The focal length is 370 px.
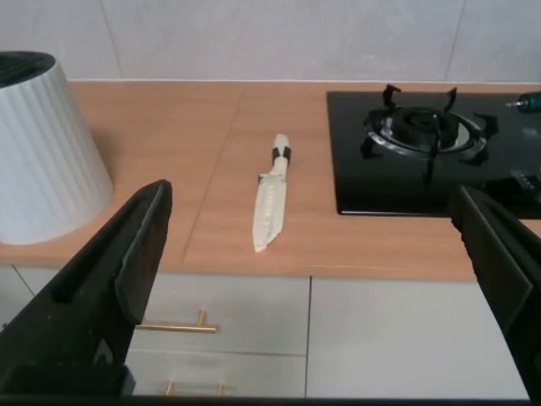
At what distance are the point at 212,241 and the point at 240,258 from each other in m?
0.043

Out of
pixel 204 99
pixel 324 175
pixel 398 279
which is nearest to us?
pixel 398 279

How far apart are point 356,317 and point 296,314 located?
0.253 feet

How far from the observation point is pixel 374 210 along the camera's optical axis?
0.459m

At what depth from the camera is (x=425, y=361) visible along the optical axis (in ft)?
1.885

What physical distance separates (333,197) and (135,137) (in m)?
0.365

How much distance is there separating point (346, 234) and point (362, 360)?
26.6 centimetres

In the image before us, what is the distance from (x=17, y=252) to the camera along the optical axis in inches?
17.15

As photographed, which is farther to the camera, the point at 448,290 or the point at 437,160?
the point at 437,160

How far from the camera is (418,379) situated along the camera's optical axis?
2.076 feet

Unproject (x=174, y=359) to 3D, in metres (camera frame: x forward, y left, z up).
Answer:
(0.609, 0.157, -0.257)

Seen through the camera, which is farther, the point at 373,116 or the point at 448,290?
the point at 373,116

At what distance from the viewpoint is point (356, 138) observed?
595mm

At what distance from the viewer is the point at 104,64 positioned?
878 mm

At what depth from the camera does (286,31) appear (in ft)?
2.571

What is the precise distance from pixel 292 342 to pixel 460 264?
26.7 centimetres

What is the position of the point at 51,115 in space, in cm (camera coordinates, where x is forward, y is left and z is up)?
(43.2, 25.2, 10.0)

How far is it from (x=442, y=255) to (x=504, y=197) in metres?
0.155

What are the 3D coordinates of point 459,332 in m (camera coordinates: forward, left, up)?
(0.484, -0.255, -0.175)

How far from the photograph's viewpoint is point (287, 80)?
2.797ft

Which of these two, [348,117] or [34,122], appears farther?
[348,117]

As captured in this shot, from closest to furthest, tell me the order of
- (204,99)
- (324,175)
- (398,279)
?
1. (398,279)
2. (324,175)
3. (204,99)

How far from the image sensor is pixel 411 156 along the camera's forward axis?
548 millimetres
